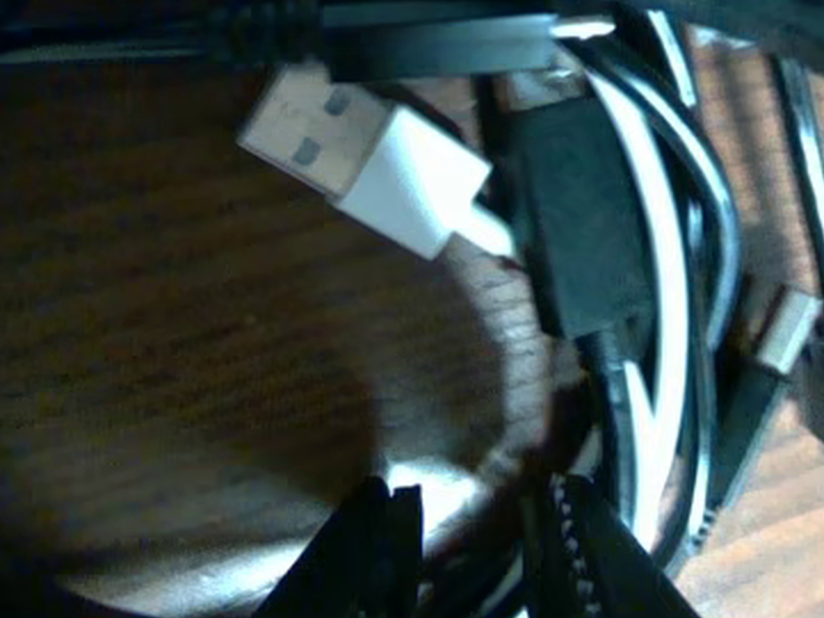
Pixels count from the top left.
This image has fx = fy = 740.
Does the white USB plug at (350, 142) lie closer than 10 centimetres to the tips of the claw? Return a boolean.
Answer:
True
